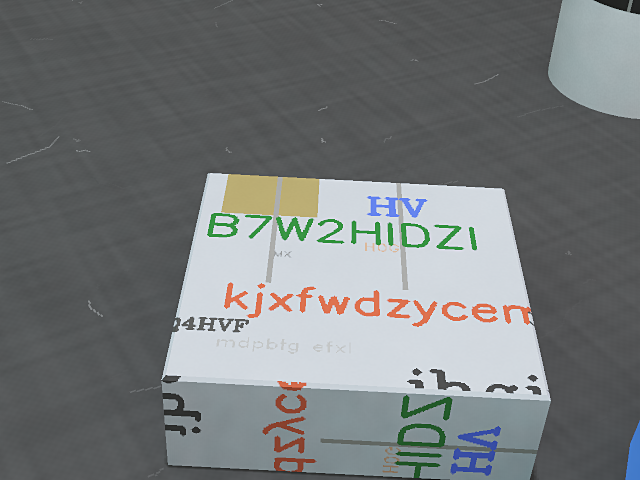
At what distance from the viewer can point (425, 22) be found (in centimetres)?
41.9

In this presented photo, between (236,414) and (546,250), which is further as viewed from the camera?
(546,250)

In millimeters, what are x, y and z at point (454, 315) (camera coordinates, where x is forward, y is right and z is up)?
(221, 31, -17)

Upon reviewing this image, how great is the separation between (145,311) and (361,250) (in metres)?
0.06

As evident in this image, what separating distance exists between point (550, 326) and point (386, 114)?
4.71 inches

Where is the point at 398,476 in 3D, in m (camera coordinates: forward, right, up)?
(0.218, 0.018, -0.054)

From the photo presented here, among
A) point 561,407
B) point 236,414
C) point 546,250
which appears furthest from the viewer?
point 546,250

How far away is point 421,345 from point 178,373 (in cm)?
5.3

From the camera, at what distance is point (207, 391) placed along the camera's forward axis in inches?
8.01

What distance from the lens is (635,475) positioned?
0.19m

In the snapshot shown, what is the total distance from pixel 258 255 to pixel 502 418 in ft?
0.23

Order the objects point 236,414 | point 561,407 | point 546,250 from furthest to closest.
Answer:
point 546,250 → point 561,407 → point 236,414

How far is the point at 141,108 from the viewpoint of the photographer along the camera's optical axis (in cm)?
34.8

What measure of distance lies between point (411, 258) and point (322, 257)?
0.02 meters

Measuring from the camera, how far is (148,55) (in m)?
0.38

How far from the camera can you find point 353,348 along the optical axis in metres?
0.21

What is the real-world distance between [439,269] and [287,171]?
98 millimetres

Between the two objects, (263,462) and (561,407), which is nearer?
(263,462)

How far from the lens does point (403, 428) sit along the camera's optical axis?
0.685ft

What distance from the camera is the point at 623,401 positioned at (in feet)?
0.79

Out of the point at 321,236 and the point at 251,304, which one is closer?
the point at 251,304

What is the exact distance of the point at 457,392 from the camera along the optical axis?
0.664 ft

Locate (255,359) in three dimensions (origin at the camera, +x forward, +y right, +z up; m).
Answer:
(0.207, -0.014, -0.026)
